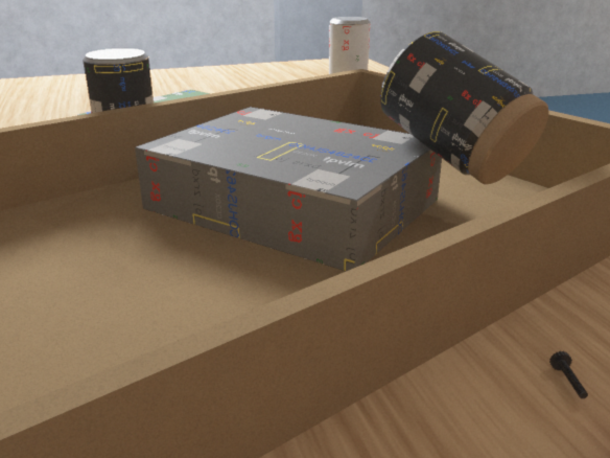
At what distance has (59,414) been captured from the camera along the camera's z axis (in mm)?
210

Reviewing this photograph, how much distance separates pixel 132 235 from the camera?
49.9cm

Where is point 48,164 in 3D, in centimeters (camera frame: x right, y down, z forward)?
(-24.2, -6.1, 55.8)

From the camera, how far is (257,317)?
26.4 centimetres

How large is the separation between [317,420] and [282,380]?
4.3cm

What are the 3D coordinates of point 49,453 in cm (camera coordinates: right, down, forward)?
(-9.2, 8.1, 21.3)

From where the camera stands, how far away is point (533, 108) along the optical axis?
17.66 inches

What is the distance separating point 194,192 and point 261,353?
26.5 cm

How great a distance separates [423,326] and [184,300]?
167 millimetres

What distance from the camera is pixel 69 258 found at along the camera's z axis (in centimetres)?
46.3

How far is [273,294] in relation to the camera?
0.416 metres

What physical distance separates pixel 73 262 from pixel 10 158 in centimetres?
14.8

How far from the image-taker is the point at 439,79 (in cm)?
47.2

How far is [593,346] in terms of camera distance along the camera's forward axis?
1.205ft

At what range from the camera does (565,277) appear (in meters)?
0.435

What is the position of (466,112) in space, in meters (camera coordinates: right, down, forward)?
(0.124, -0.089, 0.457)
